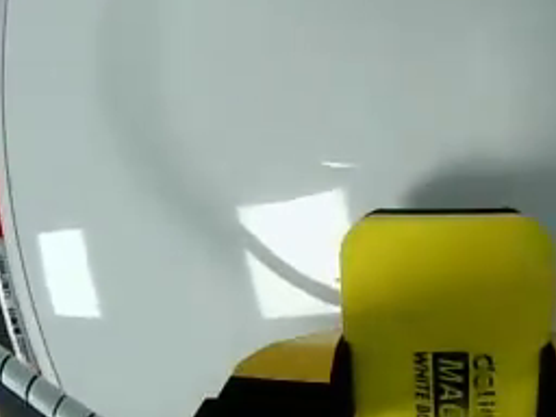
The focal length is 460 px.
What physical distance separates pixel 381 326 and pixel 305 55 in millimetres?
96

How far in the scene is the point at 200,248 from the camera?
0.581 ft

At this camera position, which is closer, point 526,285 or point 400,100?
point 526,285

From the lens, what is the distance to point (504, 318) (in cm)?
8.5

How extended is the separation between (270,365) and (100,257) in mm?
136

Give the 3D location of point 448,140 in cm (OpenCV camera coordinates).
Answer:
(5.3, -2.1, 13.4)

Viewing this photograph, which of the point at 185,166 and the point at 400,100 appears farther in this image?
the point at 185,166

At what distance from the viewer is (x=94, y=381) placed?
8.69 inches

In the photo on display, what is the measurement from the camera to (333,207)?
0.153 m

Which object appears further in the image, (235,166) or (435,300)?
(235,166)

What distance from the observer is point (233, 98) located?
164 millimetres

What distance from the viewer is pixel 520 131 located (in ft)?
0.409

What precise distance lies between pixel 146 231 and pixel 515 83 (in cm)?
15.2

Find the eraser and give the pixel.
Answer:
(446,378)

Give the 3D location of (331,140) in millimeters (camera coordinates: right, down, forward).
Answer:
(18, -23, 150)

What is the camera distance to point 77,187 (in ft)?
0.669

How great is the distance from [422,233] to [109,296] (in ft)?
0.530

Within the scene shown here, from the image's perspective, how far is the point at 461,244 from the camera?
0.089 m
